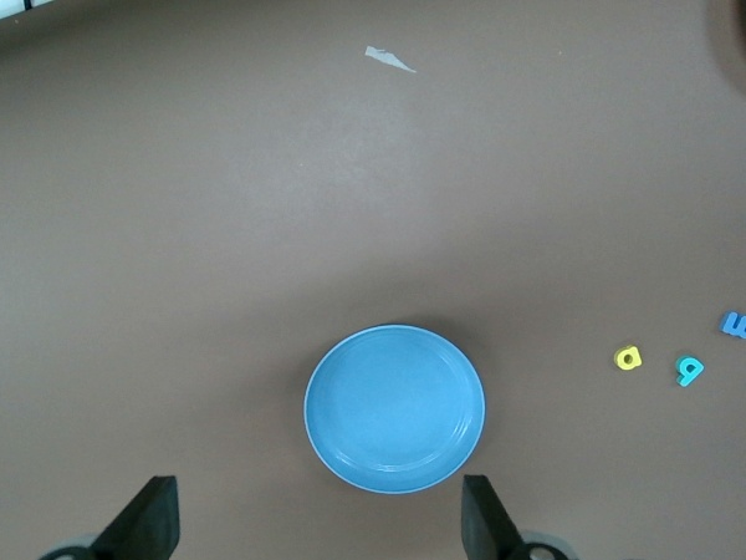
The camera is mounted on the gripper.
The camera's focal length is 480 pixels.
**Question:** Should the TCP slide left or right to align with the blue plate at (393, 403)?
**Answer:** Right.

**Question:** how far ahead along the gripper direction is the blue plate
**Answer:** 14.6 inches.

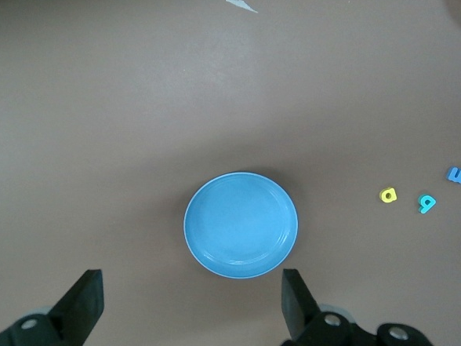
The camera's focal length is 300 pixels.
**Question:** Should the TCP slide left or right to align with the blue plate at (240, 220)?
**Answer:** Right.

**Question:** how far ahead along the gripper direction is the blue plate
**Answer:** 14.6 inches.

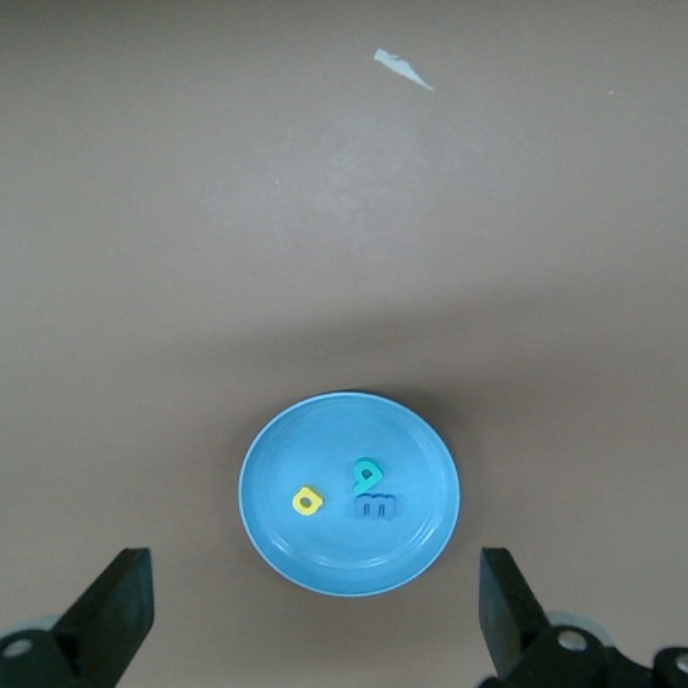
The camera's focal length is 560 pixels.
**Question:** how far ahead along the gripper direction is the blue plate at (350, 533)
**Answer:** 13.5 inches.

